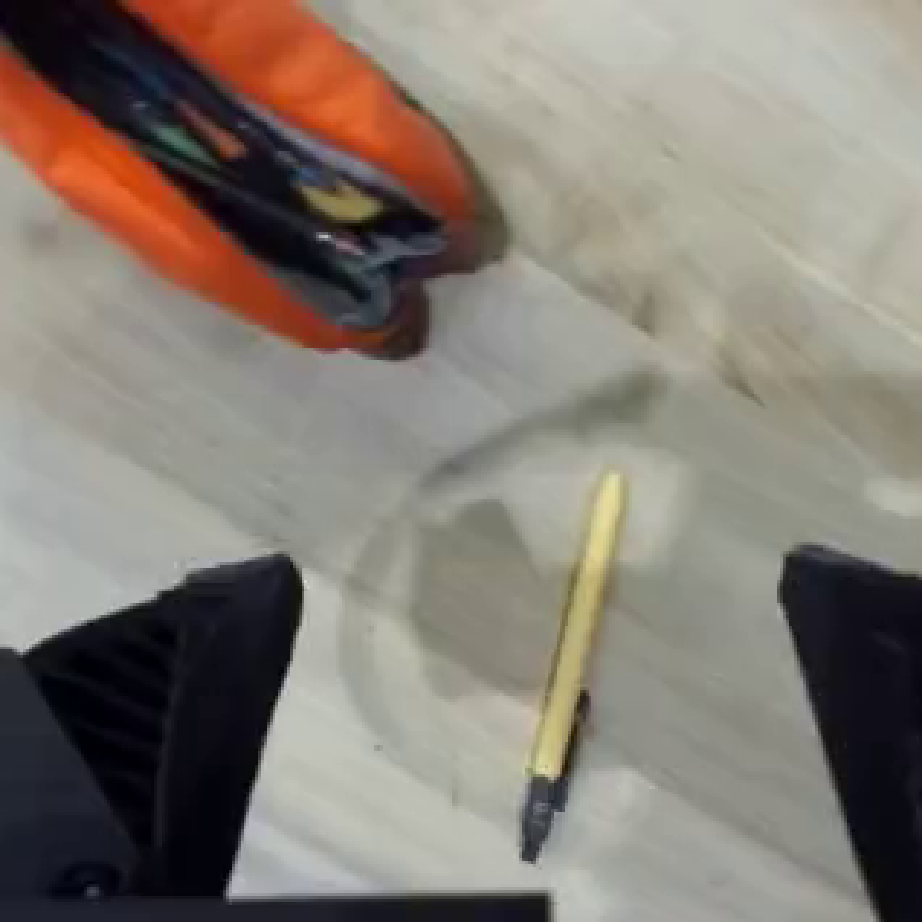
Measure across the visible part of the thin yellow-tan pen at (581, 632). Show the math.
Actual span ≈ 14.6 cm
Edge pixels: (528, 860), (619, 473)
Span in the image = √((619 − 528)² + (860 − 473)²) = 398 px
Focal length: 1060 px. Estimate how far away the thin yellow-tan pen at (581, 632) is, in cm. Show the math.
Distance = focal length × actual span ÷ span in the image = 1060 × 14.6 ÷ 398 = 38.9 cm
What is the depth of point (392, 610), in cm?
38.7
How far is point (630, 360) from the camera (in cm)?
37.7
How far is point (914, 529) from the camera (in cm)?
38.0
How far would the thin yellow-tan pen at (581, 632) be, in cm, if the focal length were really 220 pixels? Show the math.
Distance = focal length × actual span ÷ span in the image = 220 × 14.6 ÷ 398 = 8.1 cm
